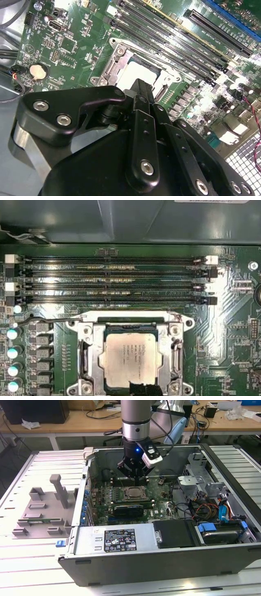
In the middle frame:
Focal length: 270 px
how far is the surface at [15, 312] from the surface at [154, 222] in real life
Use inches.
5.1 inches.

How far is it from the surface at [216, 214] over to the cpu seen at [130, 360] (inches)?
5.0 inches.

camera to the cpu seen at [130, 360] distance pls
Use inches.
8.2 inches.

